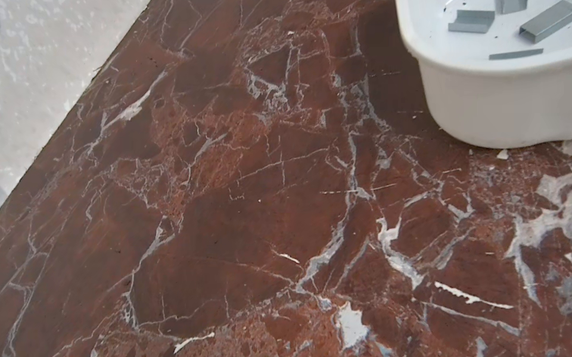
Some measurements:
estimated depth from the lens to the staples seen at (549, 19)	0.267 m
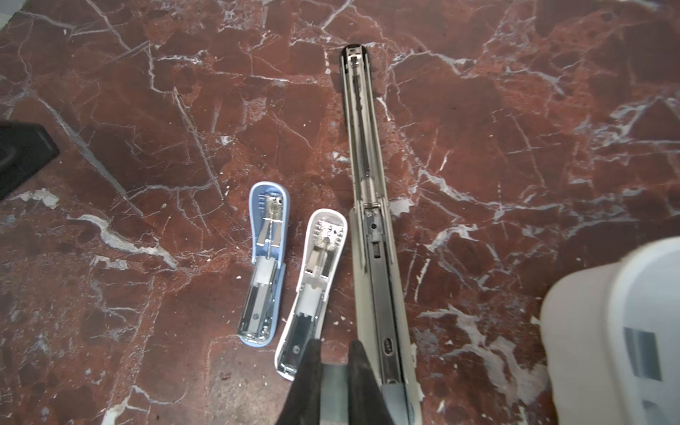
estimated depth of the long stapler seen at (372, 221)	0.169 m
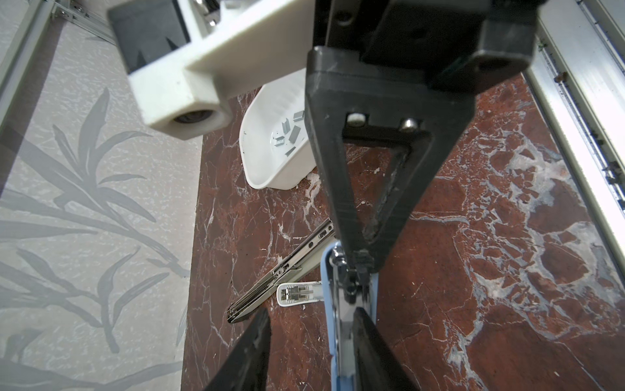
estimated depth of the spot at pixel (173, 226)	0.625 m
